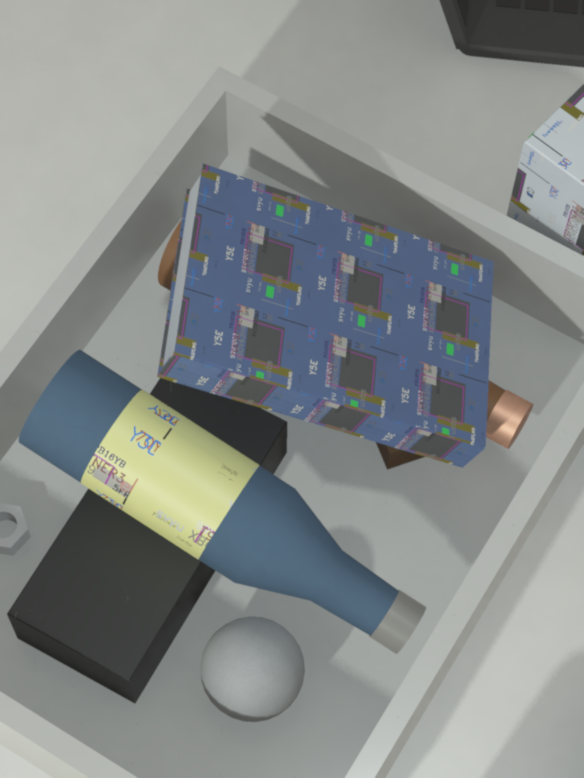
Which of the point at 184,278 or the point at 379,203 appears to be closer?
the point at 184,278

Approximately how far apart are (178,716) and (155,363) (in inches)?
8.59

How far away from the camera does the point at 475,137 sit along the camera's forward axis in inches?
45.35

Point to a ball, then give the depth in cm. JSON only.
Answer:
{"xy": [252, 668], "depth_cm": 94.0}

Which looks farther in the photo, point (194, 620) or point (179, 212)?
point (179, 212)

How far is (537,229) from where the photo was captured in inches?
41.44

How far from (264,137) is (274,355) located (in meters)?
0.20

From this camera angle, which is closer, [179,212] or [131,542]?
[131,542]

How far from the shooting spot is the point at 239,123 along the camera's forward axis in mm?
1098

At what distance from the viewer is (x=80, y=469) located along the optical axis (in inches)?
36.94

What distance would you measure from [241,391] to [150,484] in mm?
70

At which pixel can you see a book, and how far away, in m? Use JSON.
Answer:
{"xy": [329, 318], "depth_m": 0.973}

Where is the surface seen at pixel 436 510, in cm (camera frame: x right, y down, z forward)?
(8.4, 7.1, 103.9)

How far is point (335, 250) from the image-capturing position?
99.6cm

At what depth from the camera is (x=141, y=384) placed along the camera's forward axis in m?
1.07

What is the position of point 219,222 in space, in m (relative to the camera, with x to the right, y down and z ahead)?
(-0.040, -0.091, 0.972)

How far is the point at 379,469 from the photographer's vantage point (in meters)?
1.05

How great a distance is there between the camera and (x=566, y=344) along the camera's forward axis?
1086 mm

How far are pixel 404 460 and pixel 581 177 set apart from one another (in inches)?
7.65
